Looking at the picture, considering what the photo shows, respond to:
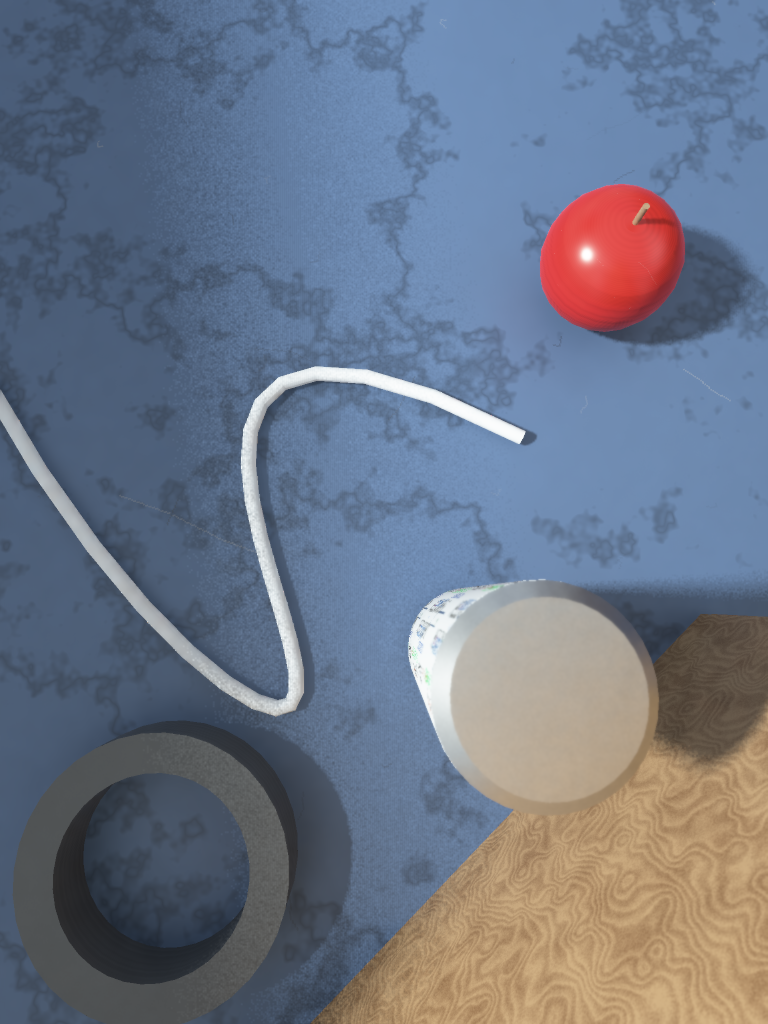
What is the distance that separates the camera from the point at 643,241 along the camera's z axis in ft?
0.780

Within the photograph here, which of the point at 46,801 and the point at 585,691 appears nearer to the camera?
the point at 585,691

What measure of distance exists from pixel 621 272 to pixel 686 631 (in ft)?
0.513

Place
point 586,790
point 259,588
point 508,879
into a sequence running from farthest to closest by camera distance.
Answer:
point 259,588 → point 508,879 → point 586,790

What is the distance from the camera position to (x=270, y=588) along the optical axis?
26.6 cm

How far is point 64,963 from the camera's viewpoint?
0.229 m

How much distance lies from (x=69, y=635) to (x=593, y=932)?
23.2cm

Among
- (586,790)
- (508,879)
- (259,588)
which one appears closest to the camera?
(586,790)

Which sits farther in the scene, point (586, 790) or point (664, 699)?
point (664, 699)

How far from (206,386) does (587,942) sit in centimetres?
25.5

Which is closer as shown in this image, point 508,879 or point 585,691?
point 585,691

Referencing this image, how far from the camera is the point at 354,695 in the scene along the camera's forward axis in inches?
10.46

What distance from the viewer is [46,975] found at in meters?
0.228

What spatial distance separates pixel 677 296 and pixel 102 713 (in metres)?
0.330

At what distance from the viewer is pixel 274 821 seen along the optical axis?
0.236 meters

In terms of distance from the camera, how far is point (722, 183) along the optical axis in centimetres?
30.1

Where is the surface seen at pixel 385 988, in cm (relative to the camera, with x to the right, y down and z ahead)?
(0.1, 17.7, 22.3)

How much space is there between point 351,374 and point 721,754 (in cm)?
20.5

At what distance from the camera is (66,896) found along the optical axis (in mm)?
240

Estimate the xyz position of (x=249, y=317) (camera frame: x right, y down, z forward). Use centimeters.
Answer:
(-6.5, -9.4, 29.0)

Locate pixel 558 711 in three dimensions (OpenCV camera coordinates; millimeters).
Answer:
(39, 45, 135)

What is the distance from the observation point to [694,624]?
26.7 centimetres

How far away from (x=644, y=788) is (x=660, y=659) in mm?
81
